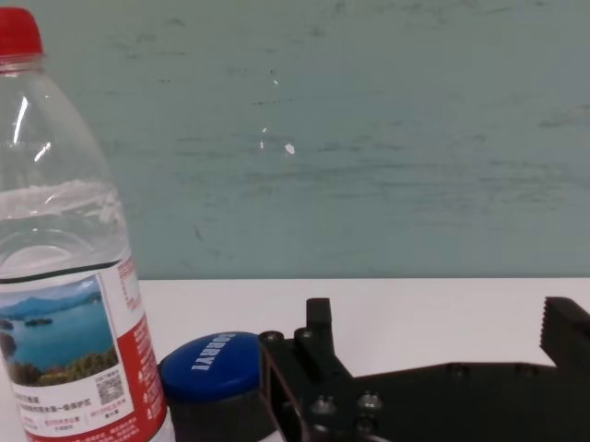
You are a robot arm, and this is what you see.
the spot at <476, 86> z distance from camera: 436mm
the bottle at pixel <70, 267> z distance from camera: 223mm
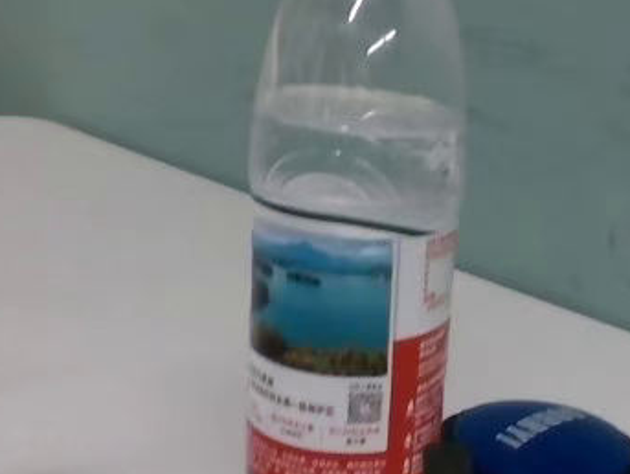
the blue button at pixel <546, 463> z distance from camera: 366mm
the spot at <11, 265> z distance from camera: 650mm
